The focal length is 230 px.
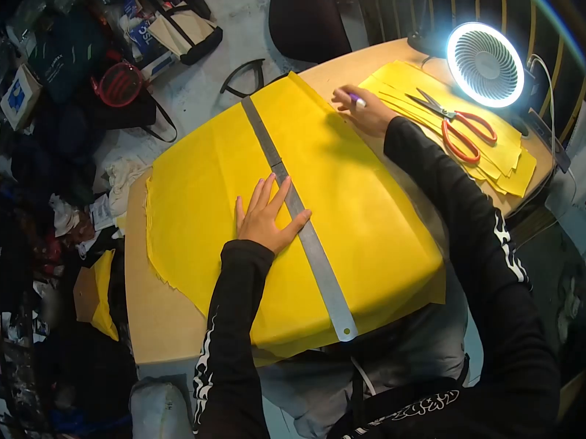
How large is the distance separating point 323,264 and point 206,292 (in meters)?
0.215

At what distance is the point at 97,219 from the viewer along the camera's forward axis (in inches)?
44.61

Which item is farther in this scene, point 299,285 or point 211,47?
point 211,47

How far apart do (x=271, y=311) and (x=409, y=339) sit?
1.227 ft

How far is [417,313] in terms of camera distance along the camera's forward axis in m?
0.509

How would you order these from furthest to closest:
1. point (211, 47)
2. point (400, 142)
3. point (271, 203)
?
point (211, 47)
point (271, 203)
point (400, 142)

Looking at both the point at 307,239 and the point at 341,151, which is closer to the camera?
the point at 307,239

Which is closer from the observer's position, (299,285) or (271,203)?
(299,285)

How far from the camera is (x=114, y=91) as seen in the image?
63.1 centimetres

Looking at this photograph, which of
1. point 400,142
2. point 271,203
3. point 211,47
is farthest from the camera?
point 211,47

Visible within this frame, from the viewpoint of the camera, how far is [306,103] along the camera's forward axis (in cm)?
46.9

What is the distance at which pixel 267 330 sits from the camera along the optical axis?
0.311 meters

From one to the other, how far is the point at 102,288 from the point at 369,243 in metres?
1.418

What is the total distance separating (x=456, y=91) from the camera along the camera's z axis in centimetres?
34.8

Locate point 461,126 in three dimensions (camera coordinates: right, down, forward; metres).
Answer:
(0.328, -0.179, 0.315)

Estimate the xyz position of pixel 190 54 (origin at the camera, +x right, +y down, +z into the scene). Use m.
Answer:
(-0.418, -0.714, 0.693)

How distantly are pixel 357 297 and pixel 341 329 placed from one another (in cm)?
4.9

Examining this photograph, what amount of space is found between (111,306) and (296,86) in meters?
1.442

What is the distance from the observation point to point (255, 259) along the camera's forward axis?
12.65 inches

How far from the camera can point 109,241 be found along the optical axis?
1.217 metres

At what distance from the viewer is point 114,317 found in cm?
93.3

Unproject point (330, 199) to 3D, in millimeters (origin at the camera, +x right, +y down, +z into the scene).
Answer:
(61, -32, 363)

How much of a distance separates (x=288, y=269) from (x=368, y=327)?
0.178 metres
